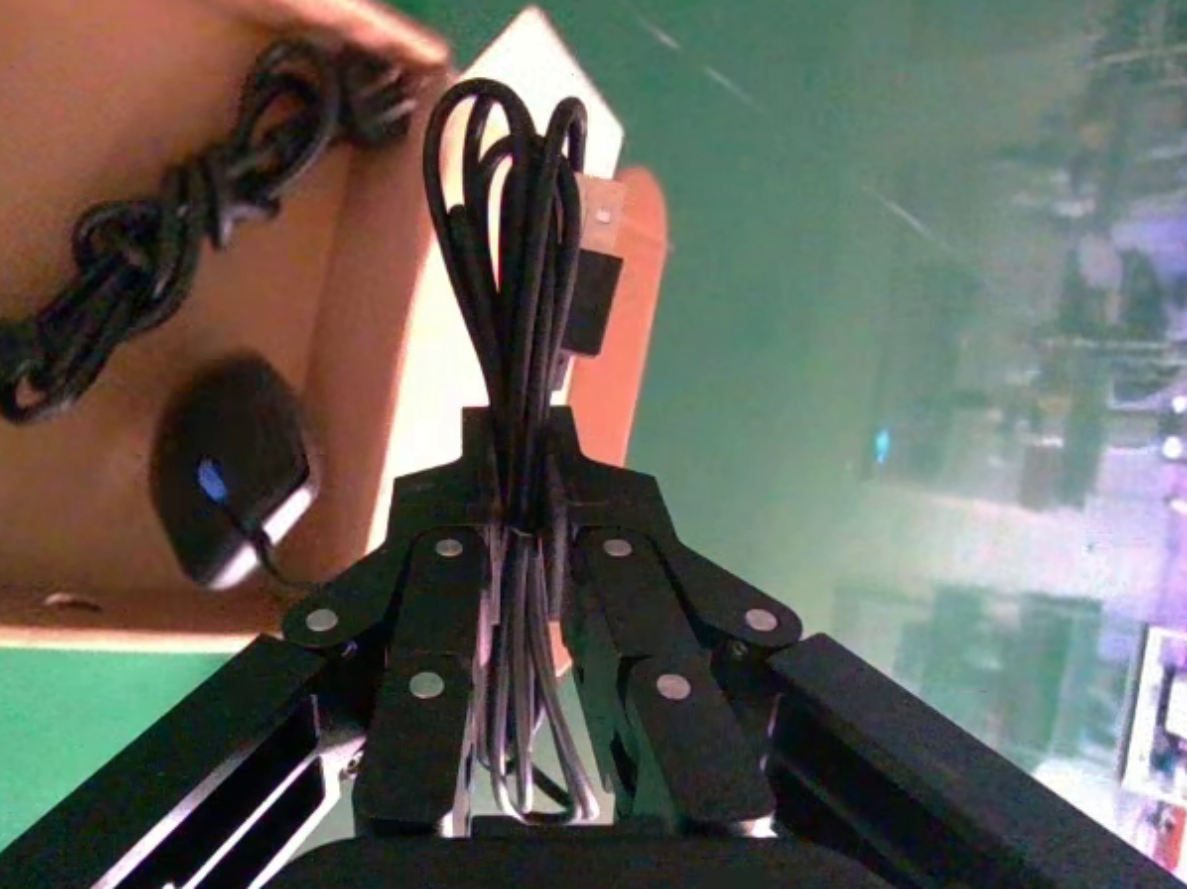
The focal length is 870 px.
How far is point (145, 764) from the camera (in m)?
0.08
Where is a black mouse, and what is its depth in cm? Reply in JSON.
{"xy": [237, 477], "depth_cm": 30.2}
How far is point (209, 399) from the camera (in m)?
0.32
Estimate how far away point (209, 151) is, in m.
0.33
